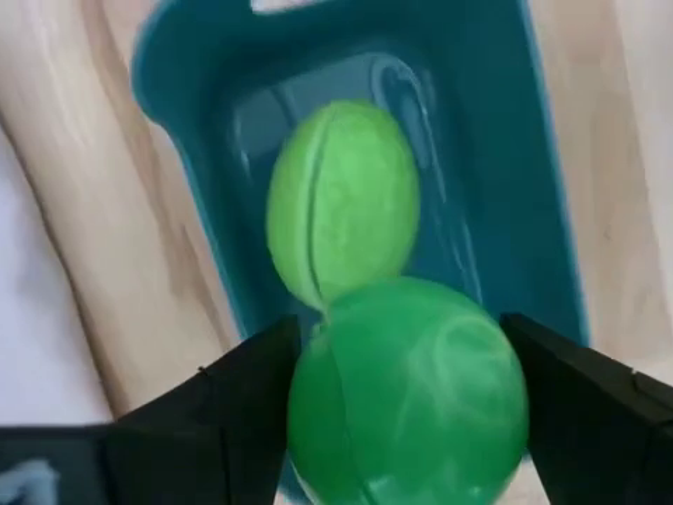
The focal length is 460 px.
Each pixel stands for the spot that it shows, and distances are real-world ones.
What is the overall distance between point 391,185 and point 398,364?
0.271 ft

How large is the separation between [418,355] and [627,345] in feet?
0.57

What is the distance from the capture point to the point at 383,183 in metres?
0.14

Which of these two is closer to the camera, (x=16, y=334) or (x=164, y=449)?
(x=164, y=449)

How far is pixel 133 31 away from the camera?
166mm

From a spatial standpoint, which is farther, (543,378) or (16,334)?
(16,334)

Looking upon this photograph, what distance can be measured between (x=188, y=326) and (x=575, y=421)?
0.494 ft

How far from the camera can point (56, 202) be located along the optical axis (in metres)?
0.17

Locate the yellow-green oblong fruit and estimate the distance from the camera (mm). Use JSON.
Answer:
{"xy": [342, 198], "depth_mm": 141}

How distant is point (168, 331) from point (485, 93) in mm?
147

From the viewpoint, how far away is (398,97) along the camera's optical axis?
172mm

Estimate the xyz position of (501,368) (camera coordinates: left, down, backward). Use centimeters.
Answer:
(-2.8, 2.0, -7.6)

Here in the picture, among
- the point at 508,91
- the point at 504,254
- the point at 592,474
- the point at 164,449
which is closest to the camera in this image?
the point at 164,449

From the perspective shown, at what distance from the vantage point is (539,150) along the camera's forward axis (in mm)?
123

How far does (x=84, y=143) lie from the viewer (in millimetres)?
171

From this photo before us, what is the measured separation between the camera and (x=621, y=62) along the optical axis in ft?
0.59

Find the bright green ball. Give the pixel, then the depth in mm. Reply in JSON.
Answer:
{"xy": [408, 400], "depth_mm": 71}

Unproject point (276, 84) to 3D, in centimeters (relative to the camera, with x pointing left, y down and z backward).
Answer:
(2.2, -6.2, -16.9)

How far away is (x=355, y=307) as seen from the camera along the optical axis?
0.276 ft
